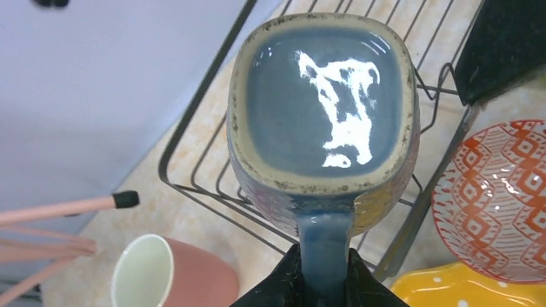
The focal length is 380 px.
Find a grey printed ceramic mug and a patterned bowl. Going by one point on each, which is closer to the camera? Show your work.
Grey printed ceramic mug: pixel (323, 113), depth ≈ 8.5 cm
Patterned bowl: pixel (530, 197), depth ≈ 29.1 cm
Compare the depths: 8.5 < 29.1
Answer: grey printed ceramic mug
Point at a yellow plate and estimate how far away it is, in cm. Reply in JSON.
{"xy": [469, 303], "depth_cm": 28.8}
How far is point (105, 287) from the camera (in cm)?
52.9
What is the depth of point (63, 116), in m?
0.512
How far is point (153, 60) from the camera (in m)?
0.526
